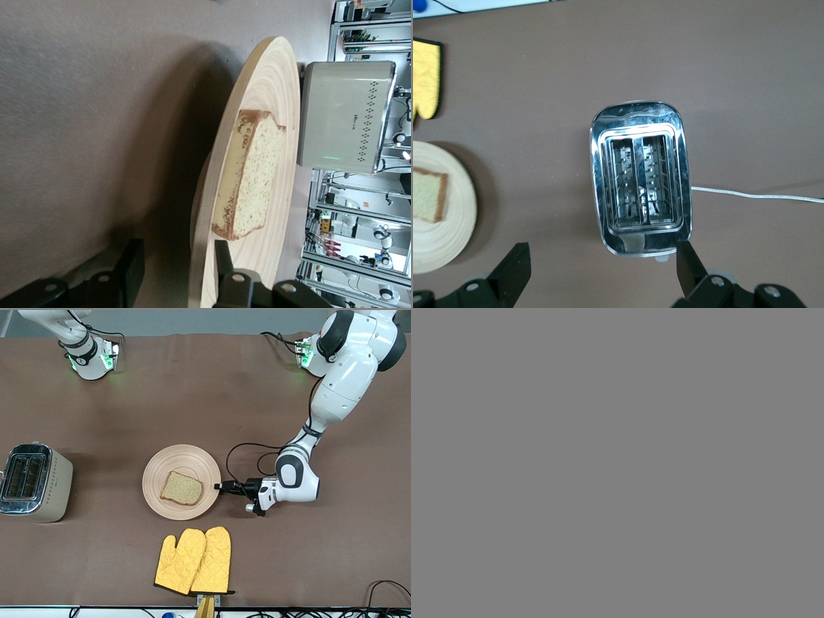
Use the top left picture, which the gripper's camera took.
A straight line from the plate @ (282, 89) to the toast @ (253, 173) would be 12 cm long.
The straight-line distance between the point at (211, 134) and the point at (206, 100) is 3 cm.
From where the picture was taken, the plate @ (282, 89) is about 30 cm away.
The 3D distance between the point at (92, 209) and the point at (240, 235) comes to 13 cm.
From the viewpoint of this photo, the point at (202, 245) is 14 cm away.
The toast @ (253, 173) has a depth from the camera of 22 cm.
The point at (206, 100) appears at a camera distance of 23 cm.
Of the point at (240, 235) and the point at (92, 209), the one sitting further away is the point at (240, 235).
